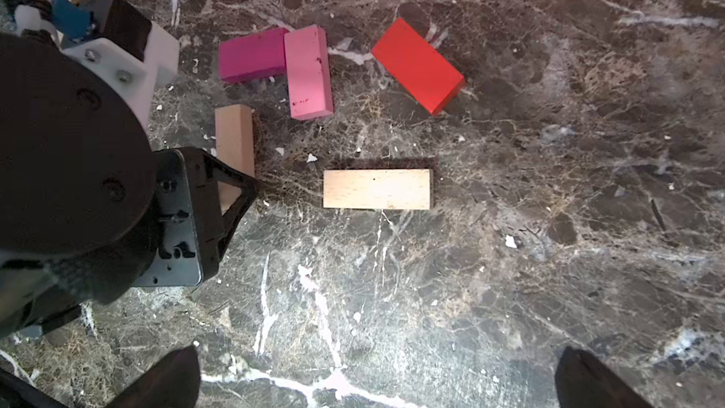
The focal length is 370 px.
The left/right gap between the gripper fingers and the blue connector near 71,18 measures 15 cm left.
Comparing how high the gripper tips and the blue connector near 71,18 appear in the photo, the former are lower.
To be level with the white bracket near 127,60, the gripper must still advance 13 cm.
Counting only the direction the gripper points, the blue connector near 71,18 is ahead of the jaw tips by 13 cm.
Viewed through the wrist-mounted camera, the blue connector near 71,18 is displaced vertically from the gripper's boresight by 6 cm up.
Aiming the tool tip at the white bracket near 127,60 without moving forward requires 13 cm left and 4 cm up.
